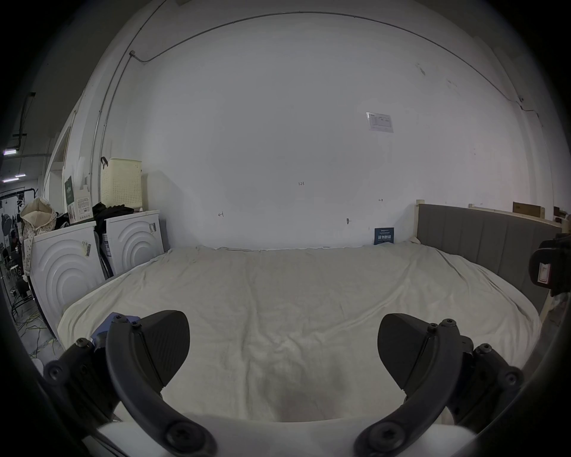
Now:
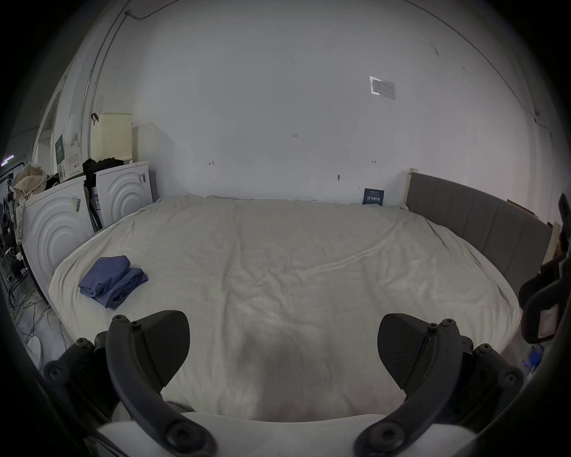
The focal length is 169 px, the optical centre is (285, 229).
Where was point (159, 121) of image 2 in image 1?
[167, 170]
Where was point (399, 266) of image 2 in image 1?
[418, 311]
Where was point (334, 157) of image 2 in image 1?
[341, 201]
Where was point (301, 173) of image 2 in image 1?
[310, 221]
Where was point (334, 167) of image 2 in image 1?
[342, 211]
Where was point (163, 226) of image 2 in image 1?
[175, 282]
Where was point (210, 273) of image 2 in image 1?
[227, 339]
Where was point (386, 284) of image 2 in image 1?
hidden
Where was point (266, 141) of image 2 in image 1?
[273, 190]
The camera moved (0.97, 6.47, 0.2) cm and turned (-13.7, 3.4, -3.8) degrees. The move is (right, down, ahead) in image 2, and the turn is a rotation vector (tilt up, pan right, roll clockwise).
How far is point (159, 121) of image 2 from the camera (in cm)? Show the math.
In image 1: (167, 170)
Lens distortion: too large to triangulate
Estimated depth ~ 102.3 cm
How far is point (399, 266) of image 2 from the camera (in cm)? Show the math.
In image 1: (418, 311)
Lens distortion: too large to triangulate
Estimated depth ~ 44.9 cm
